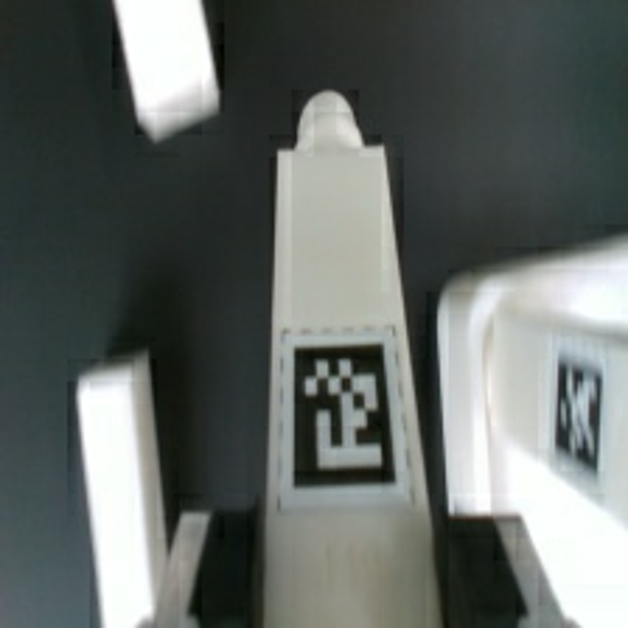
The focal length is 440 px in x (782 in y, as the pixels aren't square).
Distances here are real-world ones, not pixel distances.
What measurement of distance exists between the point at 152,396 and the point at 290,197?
120 millimetres

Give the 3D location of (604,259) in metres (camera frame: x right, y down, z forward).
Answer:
(0.149, -0.015, 0.232)

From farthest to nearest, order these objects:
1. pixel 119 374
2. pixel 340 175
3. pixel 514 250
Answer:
pixel 514 250 > pixel 119 374 > pixel 340 175

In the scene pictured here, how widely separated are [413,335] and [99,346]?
0.477 feet

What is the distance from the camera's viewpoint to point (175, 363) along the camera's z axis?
20.2 cm

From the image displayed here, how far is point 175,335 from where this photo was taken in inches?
7.92

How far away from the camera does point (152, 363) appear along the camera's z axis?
0.200 meters

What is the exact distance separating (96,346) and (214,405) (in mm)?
53

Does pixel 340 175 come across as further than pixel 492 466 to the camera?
No

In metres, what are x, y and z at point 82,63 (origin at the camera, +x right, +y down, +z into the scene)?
(-0.102, -0.060, 0.193)

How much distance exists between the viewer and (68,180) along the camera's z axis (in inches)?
7.59

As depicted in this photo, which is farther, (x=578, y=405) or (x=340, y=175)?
(x=578, y=405)

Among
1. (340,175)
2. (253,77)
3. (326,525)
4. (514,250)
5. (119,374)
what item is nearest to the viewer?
(326,525)

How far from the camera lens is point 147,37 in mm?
165

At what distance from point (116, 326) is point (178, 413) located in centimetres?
3.4

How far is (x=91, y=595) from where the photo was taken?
198 millimetres

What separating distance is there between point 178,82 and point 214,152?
0.118 feet

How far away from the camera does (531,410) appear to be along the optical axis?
0.175m

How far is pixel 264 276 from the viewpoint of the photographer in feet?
0.678

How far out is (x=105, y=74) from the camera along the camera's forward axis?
0.194m

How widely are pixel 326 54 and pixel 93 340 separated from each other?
0.128 metres

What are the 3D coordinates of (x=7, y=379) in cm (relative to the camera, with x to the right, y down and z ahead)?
(-13.4, 1.7, 19.1)

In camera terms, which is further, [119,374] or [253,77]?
[253,77]
